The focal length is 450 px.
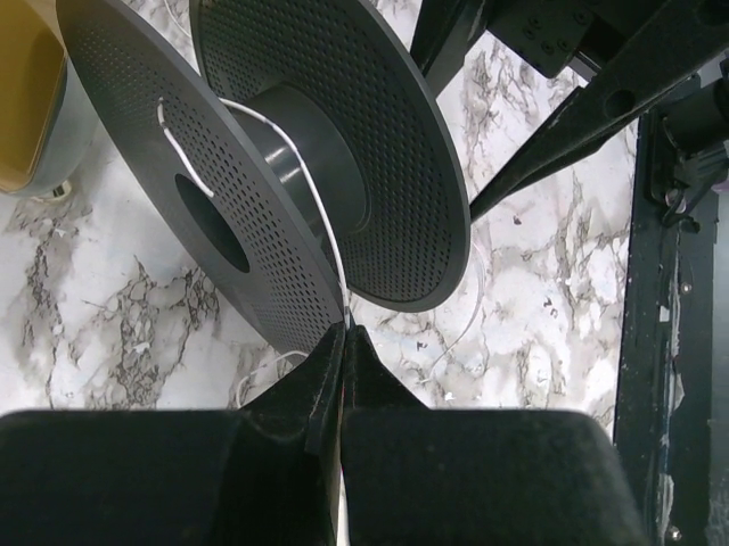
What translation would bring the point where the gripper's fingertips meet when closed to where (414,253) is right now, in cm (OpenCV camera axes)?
(2.7, -3.0, 5.3)

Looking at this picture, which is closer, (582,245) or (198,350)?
(198,350)

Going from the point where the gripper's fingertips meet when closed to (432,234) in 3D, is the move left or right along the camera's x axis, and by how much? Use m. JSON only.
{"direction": "right", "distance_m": 0.034}

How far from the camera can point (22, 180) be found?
0.184 m

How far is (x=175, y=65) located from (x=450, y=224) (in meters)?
0.108

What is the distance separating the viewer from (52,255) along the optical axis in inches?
10.63

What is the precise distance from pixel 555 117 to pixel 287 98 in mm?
105

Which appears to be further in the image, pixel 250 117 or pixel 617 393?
pixel 617 393

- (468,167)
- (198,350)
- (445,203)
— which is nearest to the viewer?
(445,203)

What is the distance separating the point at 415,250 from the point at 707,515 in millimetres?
451

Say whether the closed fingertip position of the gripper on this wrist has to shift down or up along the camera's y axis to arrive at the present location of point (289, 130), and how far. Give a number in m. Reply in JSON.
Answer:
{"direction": "up", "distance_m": 0.078}

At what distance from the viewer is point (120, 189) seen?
0.290 m

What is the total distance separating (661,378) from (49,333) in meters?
0.516

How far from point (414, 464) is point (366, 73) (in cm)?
15.2

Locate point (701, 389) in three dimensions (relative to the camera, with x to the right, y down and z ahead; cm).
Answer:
(34.3, 11.5, 45.5)

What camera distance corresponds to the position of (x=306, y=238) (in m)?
0.141

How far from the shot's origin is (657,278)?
46.3 centimetres

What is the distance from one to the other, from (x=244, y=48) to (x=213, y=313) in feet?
0.554

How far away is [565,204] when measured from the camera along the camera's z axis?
43.4 cm

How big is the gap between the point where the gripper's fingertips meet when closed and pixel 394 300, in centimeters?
9.3

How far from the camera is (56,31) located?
0.186 meters

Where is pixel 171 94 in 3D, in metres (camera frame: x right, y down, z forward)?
(-0.062, -0.058, 0.139)

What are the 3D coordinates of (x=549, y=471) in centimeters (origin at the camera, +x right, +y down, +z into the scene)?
(1.2, 1.3, 3.1)

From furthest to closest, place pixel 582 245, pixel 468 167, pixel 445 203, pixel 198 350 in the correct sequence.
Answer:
pixel 582 245 → pixel 468 167 → pixel 198 350 → pixel 445 203

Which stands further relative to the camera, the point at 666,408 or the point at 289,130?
the point at 666,408

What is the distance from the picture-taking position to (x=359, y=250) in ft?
0.755

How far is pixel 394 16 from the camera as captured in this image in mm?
399
